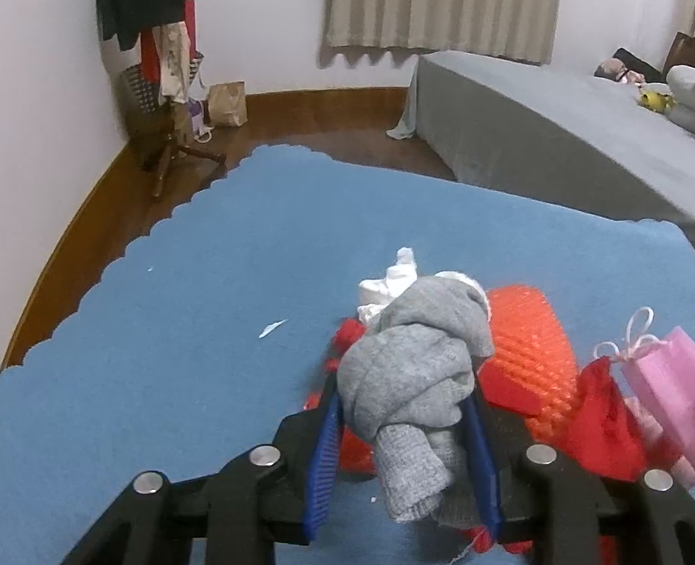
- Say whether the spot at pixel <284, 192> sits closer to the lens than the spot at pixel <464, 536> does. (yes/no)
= no
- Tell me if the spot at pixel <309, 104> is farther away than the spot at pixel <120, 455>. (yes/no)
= yes
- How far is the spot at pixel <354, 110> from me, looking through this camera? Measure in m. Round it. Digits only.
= 2.29
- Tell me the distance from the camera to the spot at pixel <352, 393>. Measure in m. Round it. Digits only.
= 0.10
